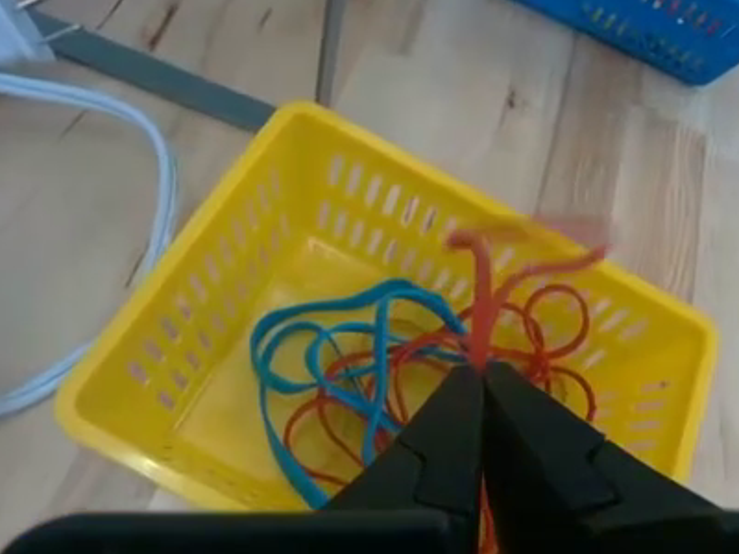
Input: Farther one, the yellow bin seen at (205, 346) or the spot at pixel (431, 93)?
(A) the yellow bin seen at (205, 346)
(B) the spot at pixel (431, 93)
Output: (B) the spot at pixel (431, 93)
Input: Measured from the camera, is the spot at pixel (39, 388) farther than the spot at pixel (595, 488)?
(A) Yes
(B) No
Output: (A) Yes
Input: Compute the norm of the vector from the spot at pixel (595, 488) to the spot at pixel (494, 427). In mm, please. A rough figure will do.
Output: 25 millimetres.
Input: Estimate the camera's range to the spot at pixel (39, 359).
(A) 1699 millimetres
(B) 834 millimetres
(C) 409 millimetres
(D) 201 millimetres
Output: (D) 201 millimetres
